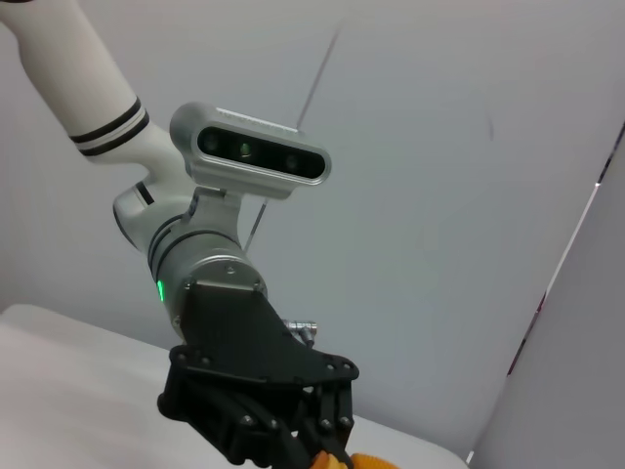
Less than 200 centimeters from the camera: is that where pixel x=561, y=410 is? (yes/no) yes
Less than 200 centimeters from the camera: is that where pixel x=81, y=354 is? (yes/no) yes
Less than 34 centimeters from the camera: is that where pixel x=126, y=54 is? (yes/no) no
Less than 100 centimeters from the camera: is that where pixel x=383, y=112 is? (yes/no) yes
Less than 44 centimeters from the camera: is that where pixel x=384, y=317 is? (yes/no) no
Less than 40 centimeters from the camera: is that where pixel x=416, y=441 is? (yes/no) no
